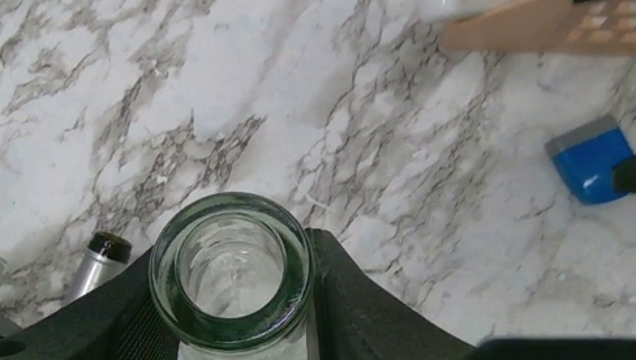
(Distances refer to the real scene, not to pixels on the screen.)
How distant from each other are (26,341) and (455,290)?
35.0cm

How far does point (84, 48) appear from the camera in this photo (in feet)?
1.47

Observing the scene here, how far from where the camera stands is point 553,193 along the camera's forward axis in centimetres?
39.9

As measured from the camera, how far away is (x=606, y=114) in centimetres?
38.6

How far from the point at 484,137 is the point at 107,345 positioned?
0.37m

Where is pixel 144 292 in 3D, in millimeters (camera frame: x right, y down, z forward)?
(-31, 20, 99)

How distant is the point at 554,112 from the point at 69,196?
0.37m

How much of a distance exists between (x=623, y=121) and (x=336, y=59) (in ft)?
0.67

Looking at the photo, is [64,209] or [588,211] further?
[64,209]

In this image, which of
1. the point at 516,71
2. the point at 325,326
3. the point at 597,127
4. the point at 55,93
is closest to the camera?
the point at 325,326

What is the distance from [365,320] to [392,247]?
32.0 cm

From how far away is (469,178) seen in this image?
40.6cm

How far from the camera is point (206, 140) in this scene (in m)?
0.43

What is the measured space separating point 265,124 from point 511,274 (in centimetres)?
20.3

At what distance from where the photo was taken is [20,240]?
1.401 ft

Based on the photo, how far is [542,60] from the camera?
414 millimetres

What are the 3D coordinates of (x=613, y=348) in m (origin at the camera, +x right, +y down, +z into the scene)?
(0.018, 0.010, 0.036)

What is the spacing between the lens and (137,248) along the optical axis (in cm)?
41.8

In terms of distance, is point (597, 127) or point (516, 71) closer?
point (597, 127)

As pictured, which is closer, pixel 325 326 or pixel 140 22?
pixel 325 326

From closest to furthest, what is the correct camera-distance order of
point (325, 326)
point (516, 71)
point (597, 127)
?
1. point (325, 326)
2. point (597, 127)
3. point (516, 71)

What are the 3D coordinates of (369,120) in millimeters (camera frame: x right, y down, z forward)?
(37, -44, 418)

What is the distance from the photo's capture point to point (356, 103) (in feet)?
1.38
